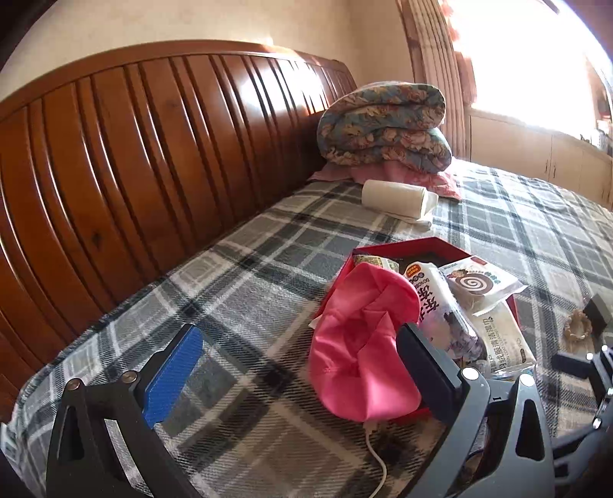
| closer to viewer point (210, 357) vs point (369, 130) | point (210, 357) |
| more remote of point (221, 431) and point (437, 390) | point (221, 431) |
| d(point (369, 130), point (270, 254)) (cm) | 48.8 |
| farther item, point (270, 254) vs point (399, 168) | point (399, 168) |
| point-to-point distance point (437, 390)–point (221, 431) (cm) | 24.4 |
